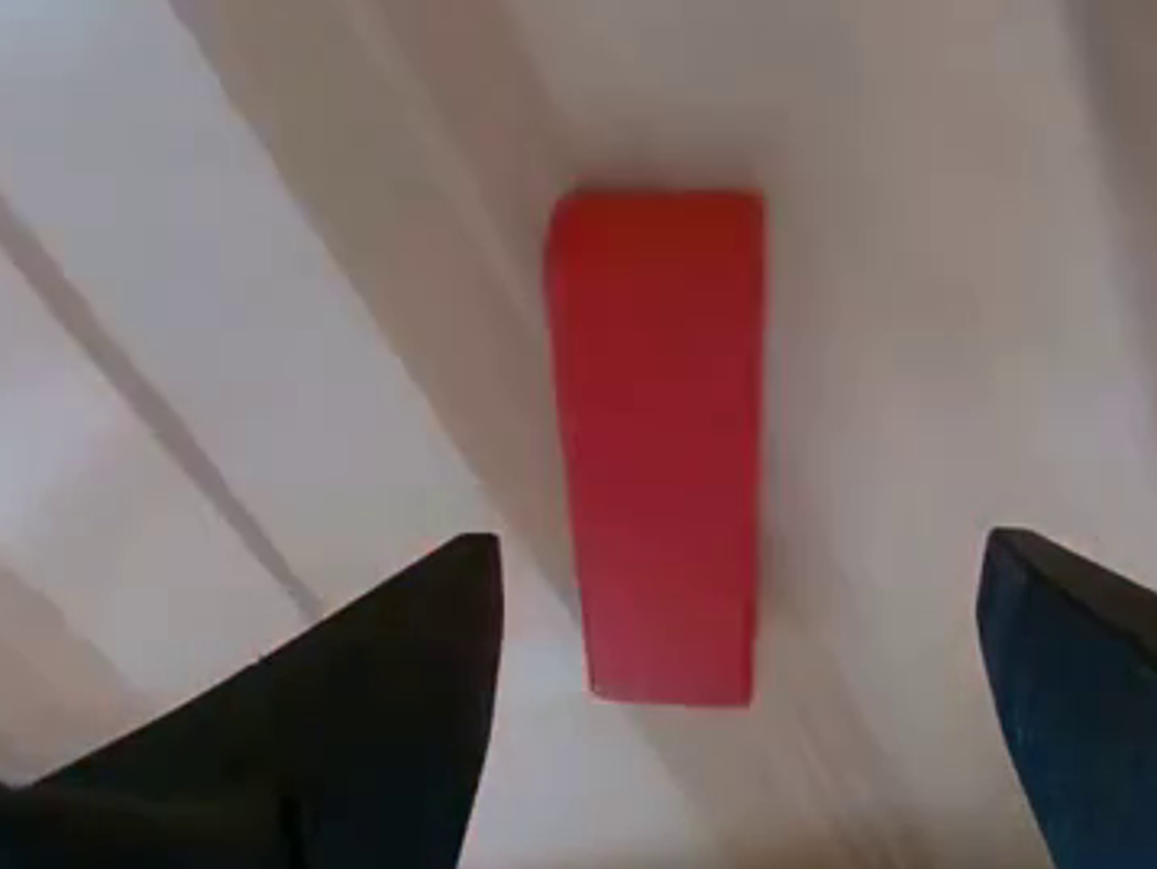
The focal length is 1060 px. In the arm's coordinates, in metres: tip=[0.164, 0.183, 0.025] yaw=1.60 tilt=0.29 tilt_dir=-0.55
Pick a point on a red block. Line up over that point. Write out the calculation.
Red block: at (651, 250)
Where the gripper would land: (764, 446)
Gap right in the picture ≈ -0.014 m
Gap up in the picture ≈ 0.025 m
Picture right, in the arm's axes = (cos(yaw), sin(yaw)) = (cos(1.60), sin(1.60)) = (-0.029, 1.000)
Picture up, in the arm's axes = (-sin(yaw), cos(yaw)) = (-1.000, -0.029)
Move = gap right × picture right + gap up × picture up = -0.014 × (-0.029, 1.000) + 0.025 × (-1.000, -0.029) = (-0.025, -0.015) m
Target = tip + move = (0.164, 0.183) + (-0.025, -0.015) = (0.139, 0.168) m
Length of the move = √((-0.025)² + (-0.015)²) = 0.029 m
Lined up to begin with (within 0.02 m)? 0.029 ≥ 0.02, so no
